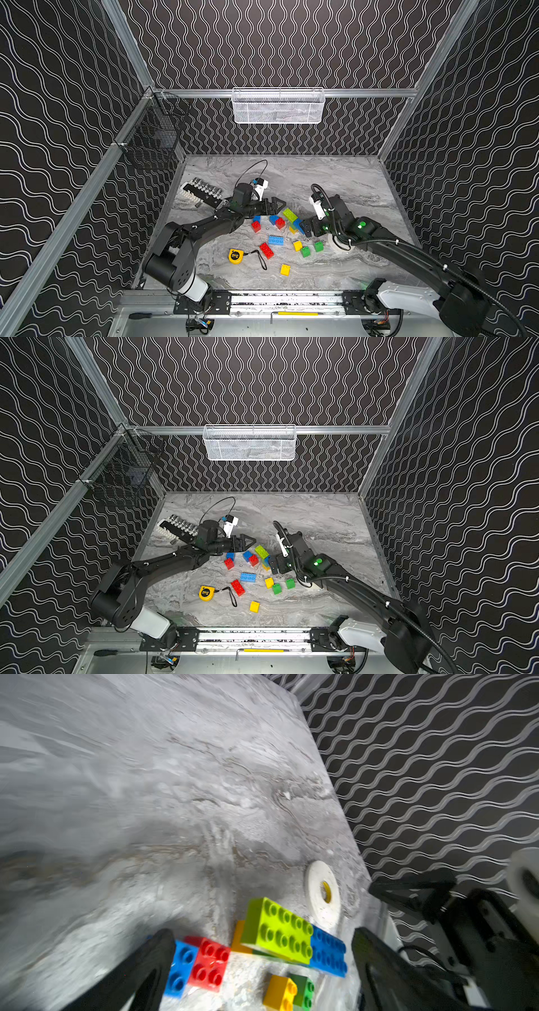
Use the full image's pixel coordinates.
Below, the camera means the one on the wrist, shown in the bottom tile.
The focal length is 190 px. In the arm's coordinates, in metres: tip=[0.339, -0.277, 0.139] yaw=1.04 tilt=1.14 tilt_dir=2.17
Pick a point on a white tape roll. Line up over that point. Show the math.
White tape roll: at (322, 894)
Spot straight below the gripper: (190, 941)
Error right in the picture ~ 0.278 m
Error up in the picture ~ 0.079 m
Picture right, in the arm's axes = (cos(yaw), sin(yaw)) = (cos(1.04), sin(1.04)) = (0.506, 0.862)
Picture up, in the arm's axes = (-sin(yaw), cos(yaw)) = (-0.862, 0.506)
Move = error right * picture right + error up * picture up = 0.278 * (0.506, 0.862) + 0.079 * (-0.862, 0.506) = (0.073, 0.280) m
New position = tip + move = (0.339, -0.277) + (0.073, 0.280) = (0.412, 0.003) m
Distance to move = sqrt(0.073**2 + 0.280**2) = 0.289 m
Lined up already (within 0.02 m)? 0.289 >= 0.02, so no
